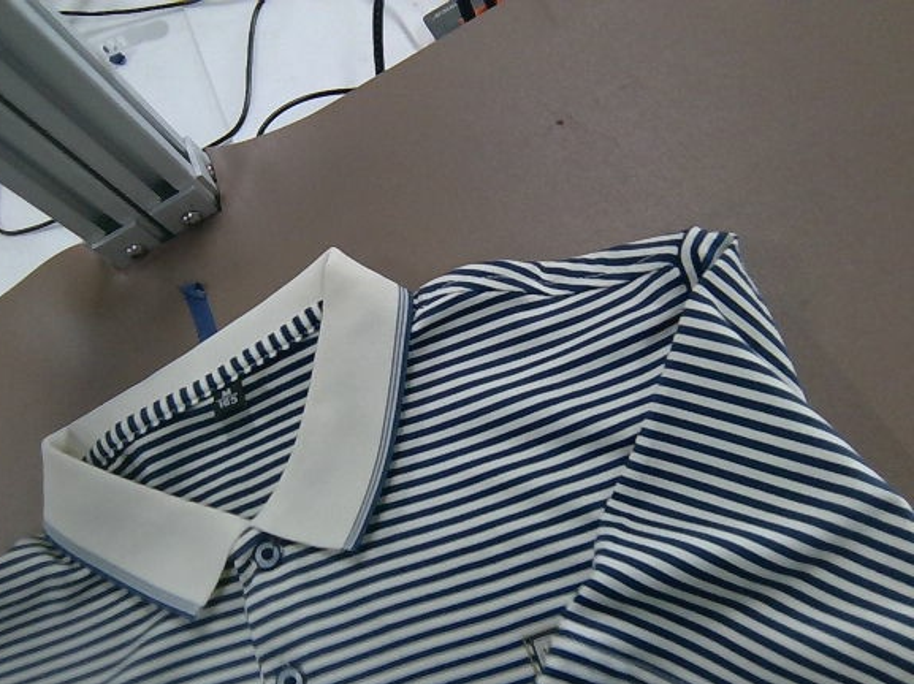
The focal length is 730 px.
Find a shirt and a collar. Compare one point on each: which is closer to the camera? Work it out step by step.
Shirt: at (510, 507), depth ≈ 27.4 cm
Collar: at (162, 545), depth ≈ 30.6 cm
Depths: 27.4 < 30.6
Closer: shirt
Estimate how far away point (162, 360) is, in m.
0.348
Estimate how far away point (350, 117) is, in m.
0.359
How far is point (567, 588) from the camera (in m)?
0.259
